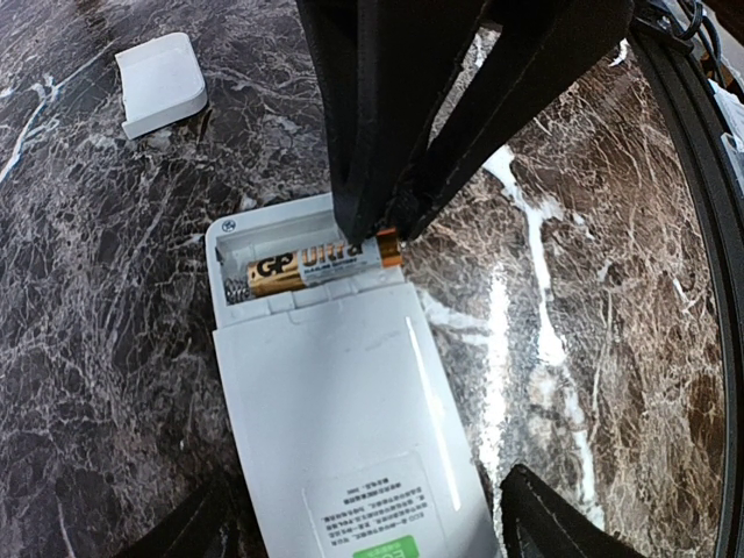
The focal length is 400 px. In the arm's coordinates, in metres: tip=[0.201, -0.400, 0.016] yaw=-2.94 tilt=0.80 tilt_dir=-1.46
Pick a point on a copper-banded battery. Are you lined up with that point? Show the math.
Copper-banded battery: pixel (310, 266)
Going straight down, the gripper lands at: (371, 491)
Offset right in the picture ≈ -0.016 m
Offset up in the picture ≈ 0.058 m
Picture right, in the arm's axes = (cos(yaw), sin(yaw)) = (cos(-2.94), sin(-2.94)) = (-0.980, -0.200)
Picture up, in the arm's axes = (-sin(yaw), cos(yaw)) = (0.200, -0.980)
Move = offset right × picture right + offset up × picture up = -0.016 × (-0.980, -0.200) + 0.058 × (0.200, -0.980) = (0.027, -0.054) m
Goal = tip + move = (0.201, -0.400) + (0.027, -0.054) = (0.228, -0.454) m
Distance to move = √(0.027² + (-0.054)²) = 0.060 m
Lined up (within 0.02 m)? 0.060 ≥ 0.02, so no
